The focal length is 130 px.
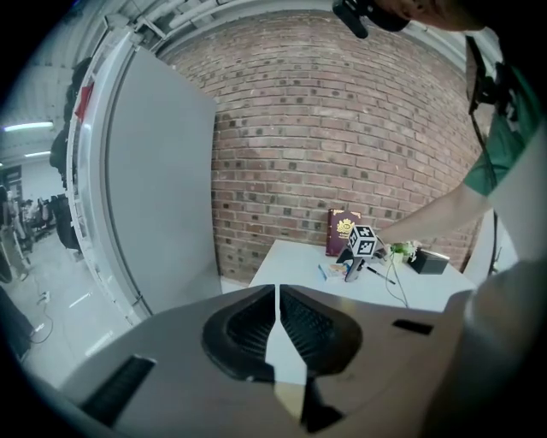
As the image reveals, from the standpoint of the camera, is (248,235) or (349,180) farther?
(248,235)

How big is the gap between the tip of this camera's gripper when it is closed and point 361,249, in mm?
362

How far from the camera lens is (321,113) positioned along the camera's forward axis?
1.653 ft

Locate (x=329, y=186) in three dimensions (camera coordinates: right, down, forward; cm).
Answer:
(26.5, -16.3, 59.3)

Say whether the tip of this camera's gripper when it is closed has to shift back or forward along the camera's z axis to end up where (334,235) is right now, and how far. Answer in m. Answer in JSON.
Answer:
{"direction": "forward", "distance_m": 0.446}

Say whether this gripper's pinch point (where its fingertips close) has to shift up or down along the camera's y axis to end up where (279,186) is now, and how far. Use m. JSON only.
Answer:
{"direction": "up", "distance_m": 0.223}

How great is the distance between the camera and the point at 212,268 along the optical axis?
2.397 feet

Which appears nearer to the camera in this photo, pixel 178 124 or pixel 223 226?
pixel 178 124

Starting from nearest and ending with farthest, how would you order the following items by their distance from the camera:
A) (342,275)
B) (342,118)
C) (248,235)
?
(342,275)
(342,118)
(248,235)

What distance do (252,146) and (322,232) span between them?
0.583m

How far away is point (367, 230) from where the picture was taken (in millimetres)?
361

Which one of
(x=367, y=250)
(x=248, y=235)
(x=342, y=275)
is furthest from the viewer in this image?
(x=248, y=235)

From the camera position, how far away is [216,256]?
0.851 m

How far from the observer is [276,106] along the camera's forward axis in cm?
53.4

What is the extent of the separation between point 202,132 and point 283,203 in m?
0.533

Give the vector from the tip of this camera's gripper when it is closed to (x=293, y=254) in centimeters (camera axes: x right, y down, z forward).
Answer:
(7.6, 11.0, 47.1)

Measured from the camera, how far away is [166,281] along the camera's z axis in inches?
15.59

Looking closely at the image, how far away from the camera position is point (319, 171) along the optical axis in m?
0.585

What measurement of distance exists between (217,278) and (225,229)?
35.0cm

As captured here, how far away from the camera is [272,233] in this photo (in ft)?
2.353

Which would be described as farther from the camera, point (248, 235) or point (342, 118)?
point (248, 235)

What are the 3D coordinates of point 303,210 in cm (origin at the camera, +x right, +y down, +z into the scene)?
(14.6, -4.7, 64.9)

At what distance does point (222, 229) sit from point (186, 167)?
1.420 feet

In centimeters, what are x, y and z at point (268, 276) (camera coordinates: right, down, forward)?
(-2.3, 20.3, 43.1)

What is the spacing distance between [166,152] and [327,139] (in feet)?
2.241

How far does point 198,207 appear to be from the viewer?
572 mm

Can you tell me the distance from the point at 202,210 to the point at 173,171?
250mm
